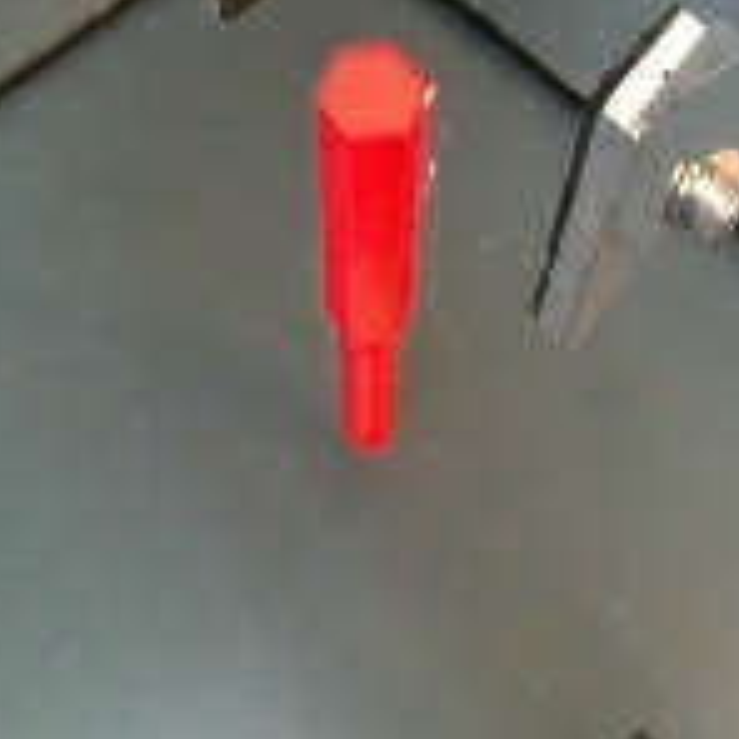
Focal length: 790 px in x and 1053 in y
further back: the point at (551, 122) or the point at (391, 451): The point at (551, 122)
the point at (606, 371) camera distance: 25.2 cm
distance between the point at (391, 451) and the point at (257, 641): 5.7 cm
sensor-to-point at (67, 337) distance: 25.2 cm
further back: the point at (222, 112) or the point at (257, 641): The point at (222, 112)
